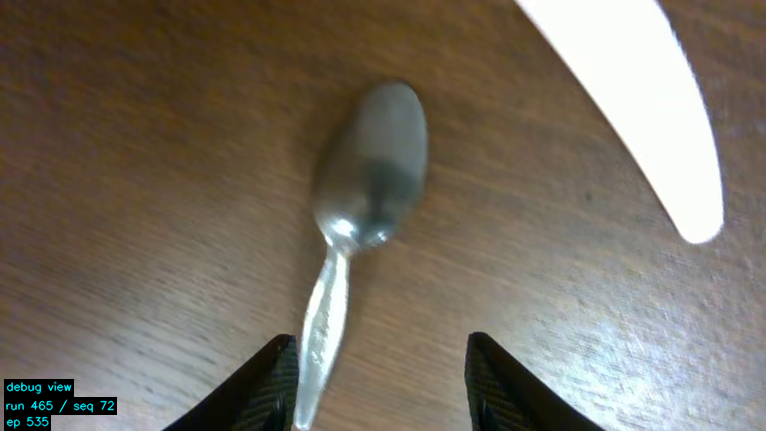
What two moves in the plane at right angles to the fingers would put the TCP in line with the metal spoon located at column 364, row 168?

4 mm left, then 40 mm up

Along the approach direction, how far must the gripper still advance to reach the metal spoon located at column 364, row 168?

Approx. 23 mm

